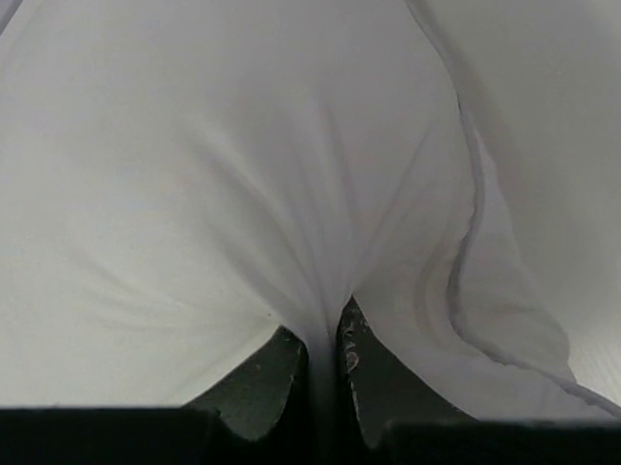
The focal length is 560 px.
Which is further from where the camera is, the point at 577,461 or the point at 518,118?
the point at 518,118

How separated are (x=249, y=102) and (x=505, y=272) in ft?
0.514

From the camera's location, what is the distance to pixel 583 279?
273 mm

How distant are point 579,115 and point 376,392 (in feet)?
0.783

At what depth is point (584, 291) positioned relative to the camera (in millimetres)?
273

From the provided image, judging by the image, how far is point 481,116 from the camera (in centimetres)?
29.7

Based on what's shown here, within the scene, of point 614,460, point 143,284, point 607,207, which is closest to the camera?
point 614,460

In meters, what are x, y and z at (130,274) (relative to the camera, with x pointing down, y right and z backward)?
(0.015, -0.061, -0.194)

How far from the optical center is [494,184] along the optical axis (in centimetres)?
28.6

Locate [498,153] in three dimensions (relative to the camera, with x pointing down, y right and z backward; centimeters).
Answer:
(-4.3, 10.2, -29.4)

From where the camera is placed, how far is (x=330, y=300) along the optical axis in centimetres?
14.1

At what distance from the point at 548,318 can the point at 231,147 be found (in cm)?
19.1

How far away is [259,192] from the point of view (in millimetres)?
172

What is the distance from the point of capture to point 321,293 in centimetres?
14.3

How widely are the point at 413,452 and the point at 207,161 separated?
0.536 feet

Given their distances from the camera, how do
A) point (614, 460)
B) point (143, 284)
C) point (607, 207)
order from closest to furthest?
point (614, 460), point (143, 284), point (607, 207)

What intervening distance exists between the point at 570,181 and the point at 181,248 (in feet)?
0.653

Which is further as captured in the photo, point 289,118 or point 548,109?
point 548,109

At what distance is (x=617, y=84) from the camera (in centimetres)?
25.8

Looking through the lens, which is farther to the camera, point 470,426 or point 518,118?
point 518,118

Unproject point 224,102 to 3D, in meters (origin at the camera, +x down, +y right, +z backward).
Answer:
(-0.046, -0.030, -0.199)

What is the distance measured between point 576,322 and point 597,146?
9.0 cm

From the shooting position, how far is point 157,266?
187mm
